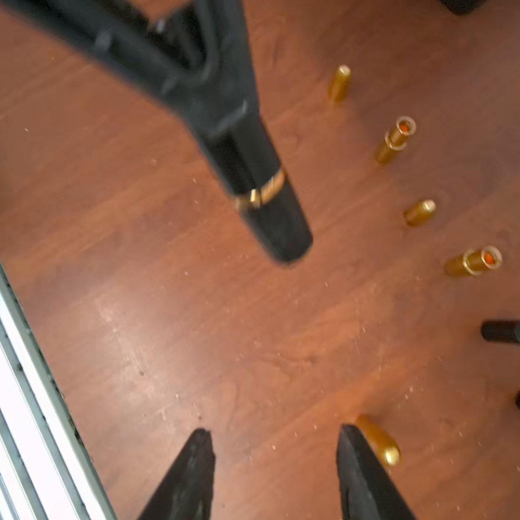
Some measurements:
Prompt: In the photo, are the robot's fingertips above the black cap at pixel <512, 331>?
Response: No.

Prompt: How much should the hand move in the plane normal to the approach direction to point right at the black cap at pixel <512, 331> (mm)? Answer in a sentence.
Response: The alignment correction needed for the black cap at pixel <512, 331> in the end effector's frame is 189 mm right and 96 mm down.

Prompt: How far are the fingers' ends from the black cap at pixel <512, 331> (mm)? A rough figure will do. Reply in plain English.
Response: Straight-line range from the fingertips to the black cap at pixel <512, 331>: 270 mm.

